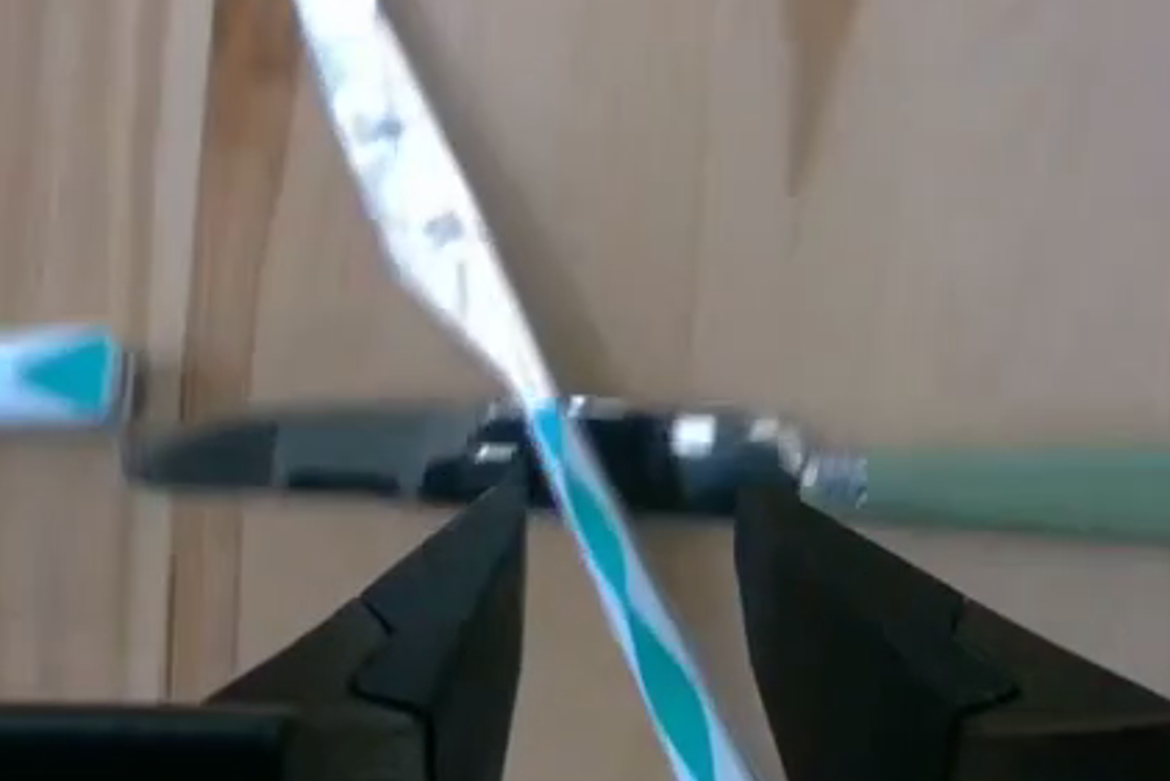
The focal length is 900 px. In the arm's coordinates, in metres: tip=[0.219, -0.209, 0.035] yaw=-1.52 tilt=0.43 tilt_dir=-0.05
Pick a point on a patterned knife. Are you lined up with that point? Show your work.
Patterned knife: pixel (612, 557)
Where the gripper would land: (612, 506)
Gap right in the picture: about 0.000 m
Gap up in the picture: about -0.009 m
Picture right, in the arm's axes = (cos(yaw), sin(yaw)) = (cos(-1.52), sin(-1.52)) = (0.051, -0.999)
Picture up, in the arm's axes = (-sin(yaw), cos(yaw)) = (0.999, 0.051)
Move = gap right * picture right + gap up * picture up = 0.000 * (0.051, -0.999) + (-0.009) * (0.999, 0.051) = (-0.009, 0.000) m
New position = tip + move = (0.219, -0.209) + (-0.009, 0.000) = (0.210, -0.209) m
Length of the move = sqrt((-0.009)^2 + 0.000^2) = 0.009 m
Lined up (within 0.02 m)? 0.009 < 0.02, so yes
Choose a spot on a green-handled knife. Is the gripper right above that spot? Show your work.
Green-handled knife: pixel (1113, 490)
Where the gripper would land: (612, 506)
Gap right in the picture: about 0.088 m
Gap up in the picture: about 0.002 m
Picture right, in the arm's axes = (cos(yaw), sin(yaw)) = (cos(-1.52), sin(-1.52)) = (0.051, -0.999)
Picture up, in the arm's axes = (-sin(yaw), cos(yaw)) = (0.999, 0.051)
Move = gap right * picture right + gap up * picture up = 0.088 * (0.051, -0.999) + 0.002 * (0.999, 0.051) = (0.006, -0.088) m
New position = tip + move = (0.219, -0.209) + (0.006, -0.088) = (0.225, -0.297) m
Length of the move = sqrt(0.006^2 + (-0.088)^2) = 0.088 m
Lined up (within 0.02 m)? 0.088 >= 0.02, so no
